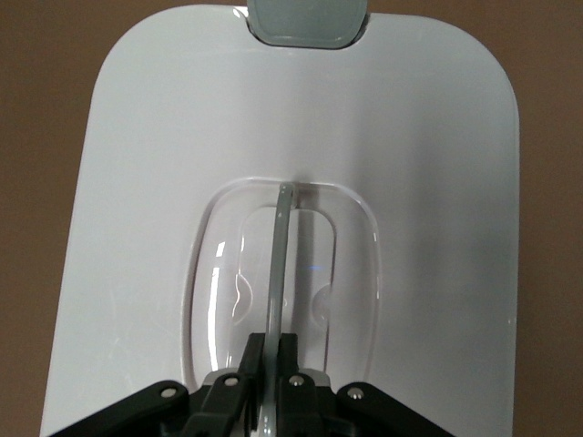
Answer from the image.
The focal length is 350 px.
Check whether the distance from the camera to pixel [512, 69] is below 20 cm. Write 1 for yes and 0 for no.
0
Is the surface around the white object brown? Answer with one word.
Yes
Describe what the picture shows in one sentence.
A black gripper is around a thin grey rod in front of a glossy white plastic object with rounded corners and a grey tab at its top, on a brown surface.
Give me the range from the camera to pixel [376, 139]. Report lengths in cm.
Roughly 18.4 cm.
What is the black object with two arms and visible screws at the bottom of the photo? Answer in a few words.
A robot gripper
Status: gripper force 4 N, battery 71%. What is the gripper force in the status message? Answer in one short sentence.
The gripper force is 4 N.
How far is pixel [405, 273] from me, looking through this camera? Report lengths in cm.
It's 17.7 cm away.
